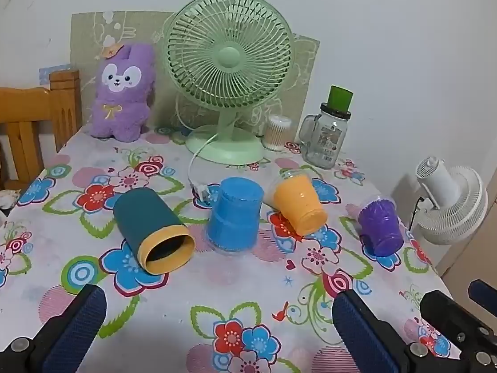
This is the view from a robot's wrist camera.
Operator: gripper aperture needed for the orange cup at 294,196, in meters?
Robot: about 0.060 m
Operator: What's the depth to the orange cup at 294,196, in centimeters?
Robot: about 38.4 cm
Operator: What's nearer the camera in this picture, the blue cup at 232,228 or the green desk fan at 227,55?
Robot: the blue cup
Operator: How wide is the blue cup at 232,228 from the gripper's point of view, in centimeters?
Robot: about 5.7 cm
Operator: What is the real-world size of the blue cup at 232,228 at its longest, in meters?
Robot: about 0.093 m
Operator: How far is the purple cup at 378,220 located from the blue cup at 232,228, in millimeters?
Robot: about 233 mm
